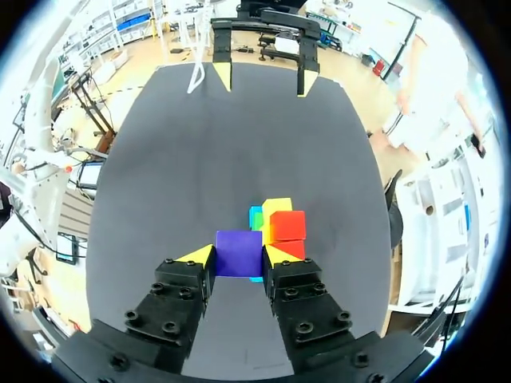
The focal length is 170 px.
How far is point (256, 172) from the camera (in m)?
0.310
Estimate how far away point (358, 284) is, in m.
0.237
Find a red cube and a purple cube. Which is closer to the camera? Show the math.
Red cube: at (286, 223), depth ≈ 15.9 cm
Purple cube: at (238, 247), depth ≈ 9.5 cm
Comparison: 9.5 < 15.9
Answer: purple cube
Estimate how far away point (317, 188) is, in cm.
30.8
